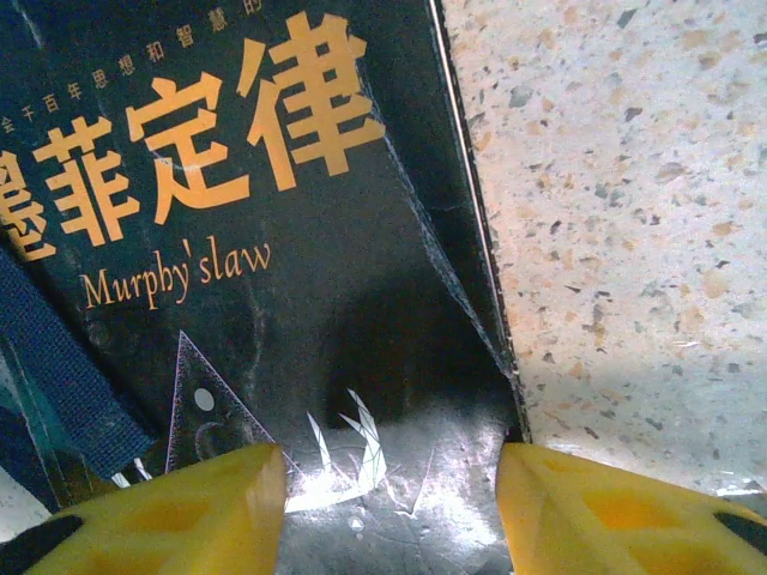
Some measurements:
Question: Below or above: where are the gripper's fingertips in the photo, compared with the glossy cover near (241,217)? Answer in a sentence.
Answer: The gripper's fingertips appear below the glossy cover near (241,217) in the photo.

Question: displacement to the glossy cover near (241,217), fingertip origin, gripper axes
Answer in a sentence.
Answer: Relative to the gripper's fingertips, the glossy cover near (241,217) is positioned 3.1 cm to the left, 4.3 cm up and 2.5 cm forward.

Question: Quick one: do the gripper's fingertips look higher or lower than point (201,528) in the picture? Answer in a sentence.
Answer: In the picture, the gripper's fingertips appear higher than point (201,528).

